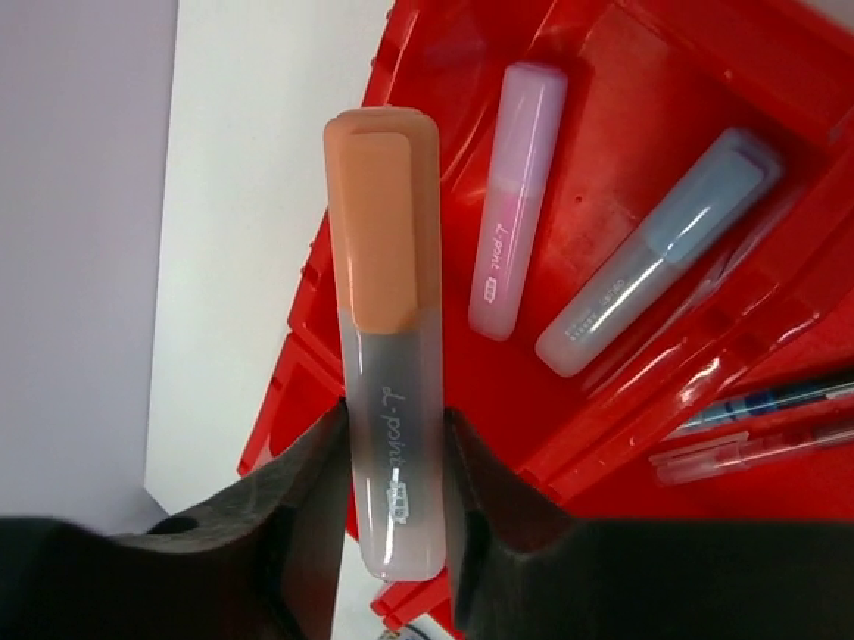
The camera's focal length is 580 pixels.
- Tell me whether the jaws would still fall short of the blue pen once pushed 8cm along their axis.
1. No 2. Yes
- 1
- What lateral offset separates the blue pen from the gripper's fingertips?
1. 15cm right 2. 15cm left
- 1
